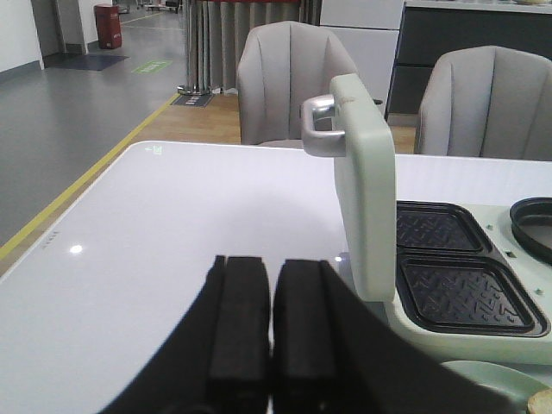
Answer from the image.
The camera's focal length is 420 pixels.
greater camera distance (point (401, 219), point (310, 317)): point (401, 219)
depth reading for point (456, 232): 0.546 meters
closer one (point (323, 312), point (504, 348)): point (323, 312)
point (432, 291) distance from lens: 0.448 meters
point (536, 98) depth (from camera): 1.287 meters
